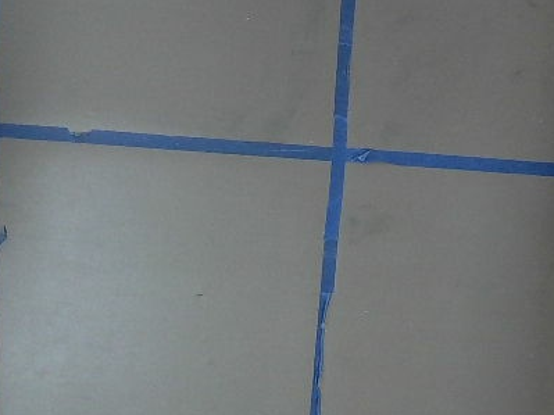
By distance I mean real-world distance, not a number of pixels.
Euclidean the spot at pixel (102, 204)–the spot at pixel (406, 304) = 233 mm
Euclidean the spot at pixel (15, 231)–the spot at pixel (104, 286) = 73 mm
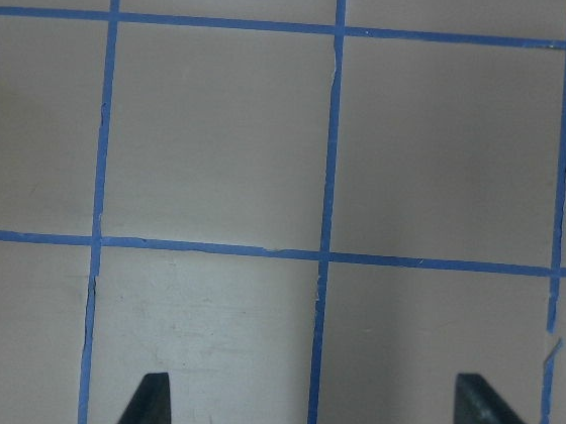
Euclidean the spot at pixel (356, 178)–the spot at pixel (122, 255) = 254 mm
Euclidean the spot at pixel (54, 414)–the spot at pixel (103, 131) = 297 mm
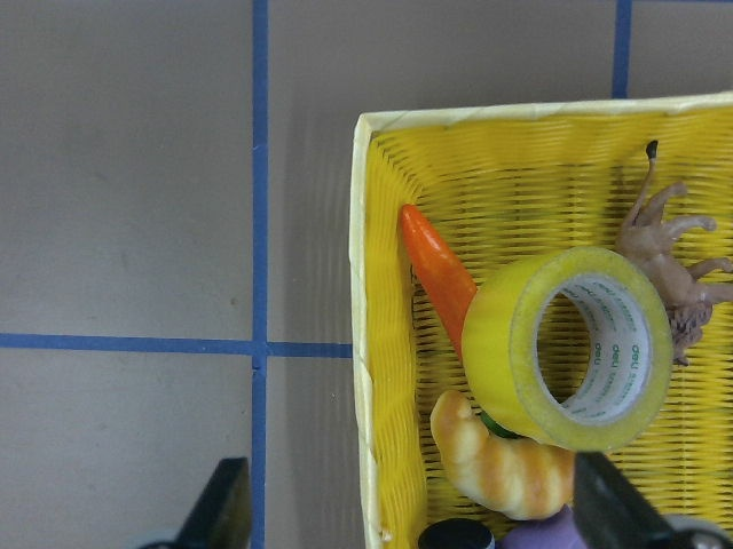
Euclidean the spot at pixel (383, 161)–the spot at pixel (488, 454) = 190 mm
Euclidean the spot at pixel (270, 494)–the spot at pixel (400, 510) = 105 mm
